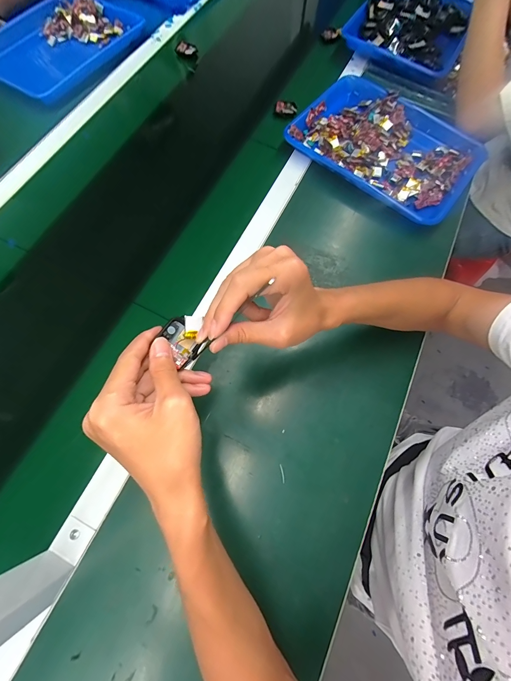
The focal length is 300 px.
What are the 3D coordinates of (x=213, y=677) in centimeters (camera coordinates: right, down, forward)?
(-3.4, 27.5, 24.1)

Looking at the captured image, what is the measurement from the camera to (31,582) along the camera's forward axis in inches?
11.40

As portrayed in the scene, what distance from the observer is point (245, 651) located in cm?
23.9

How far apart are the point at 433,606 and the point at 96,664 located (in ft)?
1.154

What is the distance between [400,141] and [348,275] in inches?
12.63

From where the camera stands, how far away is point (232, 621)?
0.781 feet

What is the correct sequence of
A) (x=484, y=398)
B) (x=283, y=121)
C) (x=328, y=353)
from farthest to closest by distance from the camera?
(x=484, y=398) > (x=283, y=121) > (x=328, y=353)

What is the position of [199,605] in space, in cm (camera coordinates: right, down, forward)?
(-4.2, 20.1, 22.4)

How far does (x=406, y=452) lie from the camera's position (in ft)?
1.726

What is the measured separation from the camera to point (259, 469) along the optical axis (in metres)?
0.390

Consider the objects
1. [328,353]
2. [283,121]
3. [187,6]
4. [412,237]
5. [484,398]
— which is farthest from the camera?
[484,398]

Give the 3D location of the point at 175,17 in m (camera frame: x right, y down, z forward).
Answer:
(-0.194, -0.780, 0.713)

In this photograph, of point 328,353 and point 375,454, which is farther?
point 328,353

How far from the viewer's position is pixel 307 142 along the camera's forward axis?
566 mm

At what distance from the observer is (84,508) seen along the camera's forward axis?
36.8 cm

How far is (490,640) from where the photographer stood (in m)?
0.185

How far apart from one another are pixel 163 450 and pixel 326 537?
274 mm

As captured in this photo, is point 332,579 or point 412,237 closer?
point 332,579

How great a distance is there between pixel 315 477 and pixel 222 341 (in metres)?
0.245

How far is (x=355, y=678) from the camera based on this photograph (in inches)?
33.02

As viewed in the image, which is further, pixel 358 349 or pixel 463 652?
pixel 358 349

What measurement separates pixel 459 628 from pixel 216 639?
184mm

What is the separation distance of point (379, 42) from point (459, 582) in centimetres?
97.1
